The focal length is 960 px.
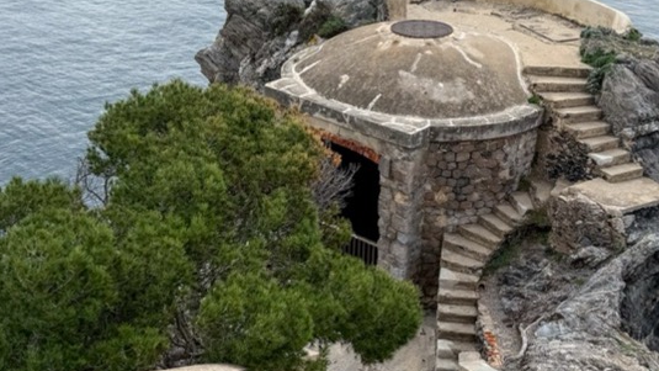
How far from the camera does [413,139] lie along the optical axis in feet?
85.0

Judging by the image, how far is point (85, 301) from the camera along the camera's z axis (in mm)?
11829

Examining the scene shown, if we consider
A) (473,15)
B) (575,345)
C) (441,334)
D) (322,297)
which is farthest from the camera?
(473,15)

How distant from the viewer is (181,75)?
60.4 metres

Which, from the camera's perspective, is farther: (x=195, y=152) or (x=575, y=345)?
(x=575, y=345)

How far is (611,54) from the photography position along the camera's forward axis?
29.7 metres

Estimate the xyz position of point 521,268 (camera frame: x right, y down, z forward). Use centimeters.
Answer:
(507, 219, 2599)

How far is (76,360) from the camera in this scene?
11732mm

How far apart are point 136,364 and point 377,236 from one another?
19.7m

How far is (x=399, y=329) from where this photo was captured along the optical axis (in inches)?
649

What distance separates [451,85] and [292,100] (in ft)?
14.9

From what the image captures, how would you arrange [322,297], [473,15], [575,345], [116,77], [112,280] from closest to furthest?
[112,280], [322,297], [575,345], [473,15], [116,77]

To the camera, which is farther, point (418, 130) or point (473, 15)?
point (473, 15)

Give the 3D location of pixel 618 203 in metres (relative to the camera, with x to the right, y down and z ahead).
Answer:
(7.45, 0.47, 25.53)

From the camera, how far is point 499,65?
95.6ft

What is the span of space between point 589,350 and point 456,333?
19.0 feet

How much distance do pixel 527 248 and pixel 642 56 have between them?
312 inches

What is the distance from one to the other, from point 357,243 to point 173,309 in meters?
16.2

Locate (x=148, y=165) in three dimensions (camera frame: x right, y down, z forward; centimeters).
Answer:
(-305, -33, 1590)

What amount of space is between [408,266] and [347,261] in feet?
37.1

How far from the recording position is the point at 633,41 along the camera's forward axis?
105 ft

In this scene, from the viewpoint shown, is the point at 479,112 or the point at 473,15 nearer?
the point at 479,112

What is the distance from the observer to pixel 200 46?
217 ft
